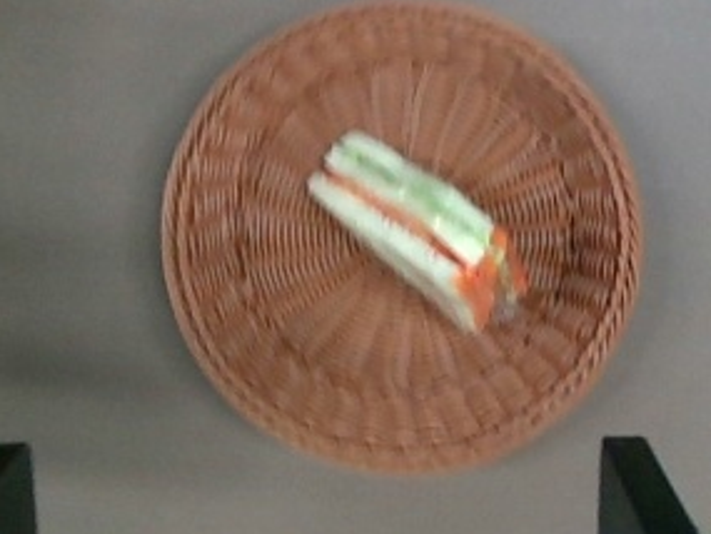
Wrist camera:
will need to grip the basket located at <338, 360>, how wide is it 29.2 cm
